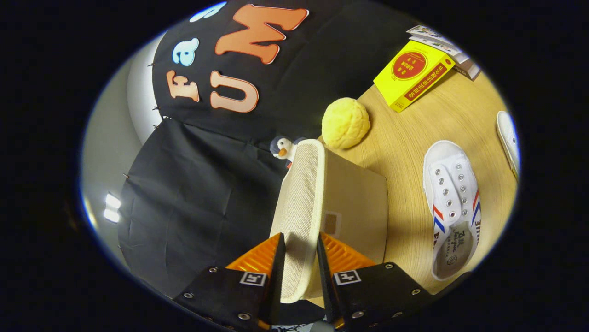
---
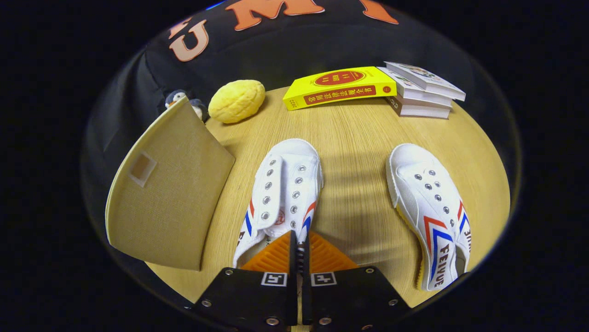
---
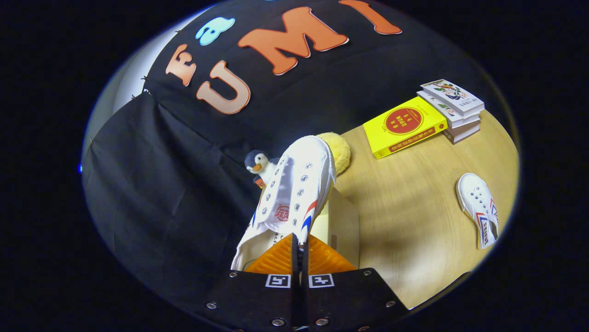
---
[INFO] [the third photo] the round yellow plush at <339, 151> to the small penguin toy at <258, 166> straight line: 31 cm
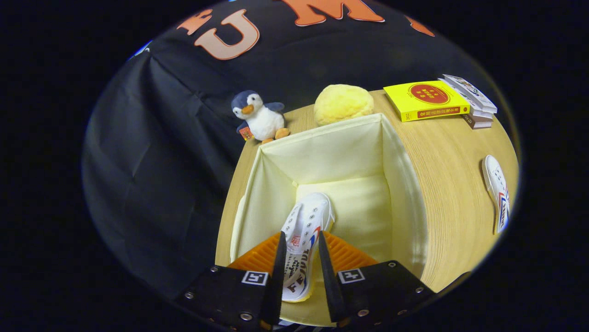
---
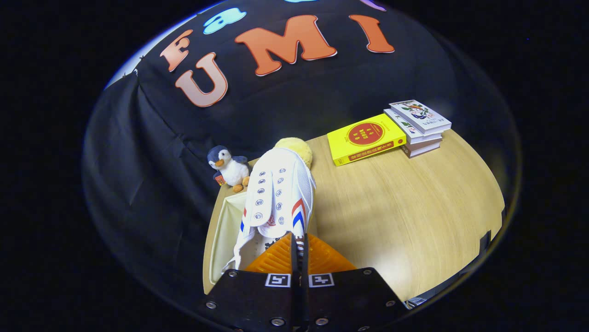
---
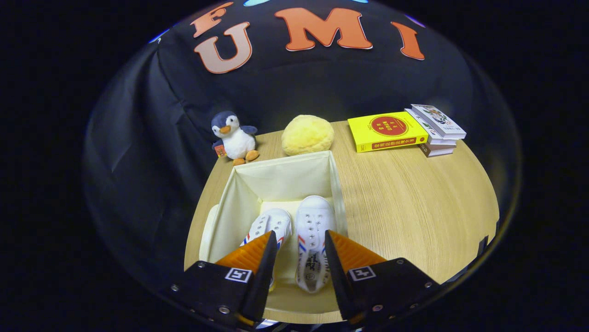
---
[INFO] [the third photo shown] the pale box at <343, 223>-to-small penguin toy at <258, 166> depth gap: 31 cm
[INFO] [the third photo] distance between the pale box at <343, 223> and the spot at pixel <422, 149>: 33 cm
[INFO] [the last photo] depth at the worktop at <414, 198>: 29 cm
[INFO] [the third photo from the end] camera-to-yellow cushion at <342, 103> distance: 31 cm
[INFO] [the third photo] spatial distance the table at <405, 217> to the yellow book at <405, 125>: 29 cm
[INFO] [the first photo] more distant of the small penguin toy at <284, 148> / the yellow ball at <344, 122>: the small penguin toy
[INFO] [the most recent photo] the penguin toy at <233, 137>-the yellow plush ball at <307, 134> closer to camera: the yellow plush ball
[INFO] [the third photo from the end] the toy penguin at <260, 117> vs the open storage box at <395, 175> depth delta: 26 cm
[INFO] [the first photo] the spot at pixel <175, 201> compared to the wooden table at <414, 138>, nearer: the wooden table at <414, 138>
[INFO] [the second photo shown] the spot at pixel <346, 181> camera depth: 18 cm
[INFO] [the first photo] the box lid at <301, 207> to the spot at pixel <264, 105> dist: 69 cm
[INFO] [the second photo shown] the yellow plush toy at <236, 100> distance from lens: 31 cm
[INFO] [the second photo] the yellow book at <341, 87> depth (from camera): 24 cm
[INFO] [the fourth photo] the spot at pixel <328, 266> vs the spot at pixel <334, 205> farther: the spot at pixel <334, 205>
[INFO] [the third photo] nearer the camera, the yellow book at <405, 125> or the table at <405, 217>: the table
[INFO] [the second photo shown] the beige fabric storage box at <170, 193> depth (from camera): 13 cm
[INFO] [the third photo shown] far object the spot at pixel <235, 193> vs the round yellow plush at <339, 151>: the spot at pixel <235, 193>
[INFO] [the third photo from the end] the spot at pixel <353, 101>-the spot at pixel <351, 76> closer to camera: the spot at pixel <353, 101>
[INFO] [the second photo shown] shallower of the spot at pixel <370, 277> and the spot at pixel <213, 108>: the spot at pixel <370, 277>
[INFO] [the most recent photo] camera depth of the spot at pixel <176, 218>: 66 cm
